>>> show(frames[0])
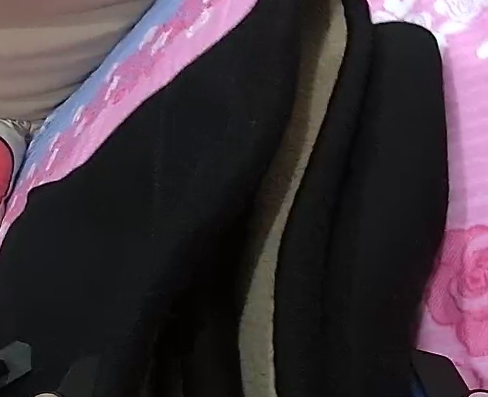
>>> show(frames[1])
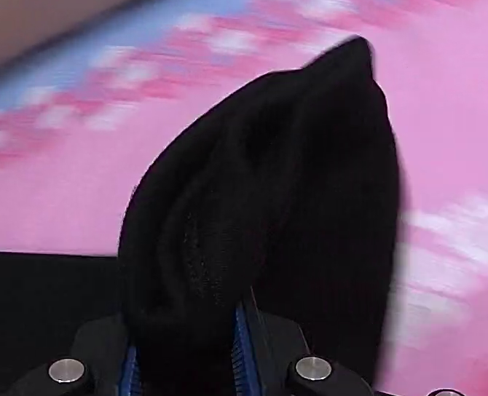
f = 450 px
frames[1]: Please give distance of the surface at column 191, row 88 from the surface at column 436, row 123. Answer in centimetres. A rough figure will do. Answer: 20 centimeters
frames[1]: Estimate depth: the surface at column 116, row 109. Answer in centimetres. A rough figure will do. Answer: 38 centimeters
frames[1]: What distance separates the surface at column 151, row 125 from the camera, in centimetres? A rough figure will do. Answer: 35 centimeters
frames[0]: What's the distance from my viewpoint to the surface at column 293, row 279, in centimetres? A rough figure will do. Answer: 10 centimeters
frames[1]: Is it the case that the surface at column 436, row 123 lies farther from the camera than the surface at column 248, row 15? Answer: no
